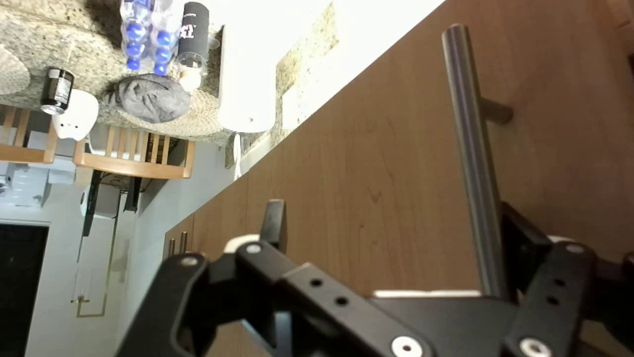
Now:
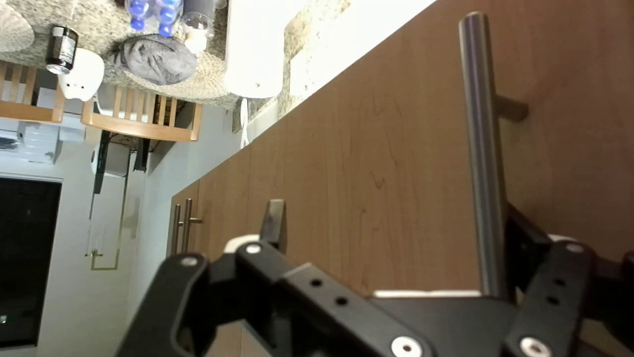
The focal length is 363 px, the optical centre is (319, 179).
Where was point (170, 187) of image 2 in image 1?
[161, 226]
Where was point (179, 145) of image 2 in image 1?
[171, 183]
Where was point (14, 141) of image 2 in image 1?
[2, 185]
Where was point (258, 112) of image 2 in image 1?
[251, 147]
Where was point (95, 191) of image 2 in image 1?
[84, 234]
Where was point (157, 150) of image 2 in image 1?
[148, 190]
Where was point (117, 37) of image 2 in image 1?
[112, 77]
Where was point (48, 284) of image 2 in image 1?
[30, 334]
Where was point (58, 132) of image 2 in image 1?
[47, 175]
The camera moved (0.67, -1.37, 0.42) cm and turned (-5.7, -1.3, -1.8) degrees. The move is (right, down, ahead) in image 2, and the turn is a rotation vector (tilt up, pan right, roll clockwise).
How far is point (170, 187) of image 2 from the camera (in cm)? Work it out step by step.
Same point in image 1: (161, 226)
Lens distortion: small
Corrected for the turn = (161, 226) rotated by (5.7, 1.3, 1.8) degrees = (171, 185)
Shift in y = 185 - 187 = -2 px, too small to triangulate
Depth by eye: about 273.7 cm
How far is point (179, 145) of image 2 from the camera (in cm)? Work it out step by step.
Same point in image 1: (171, 183)
Lens distortion: small
Corrected for the turn = (171, 183) rotated by (5.7, 1.3, 1.8) degrees = (180, 142)
Shift in y = 142 - 145 = -3 px, too small to triangulate
Depth by eye: about 262.9 cm
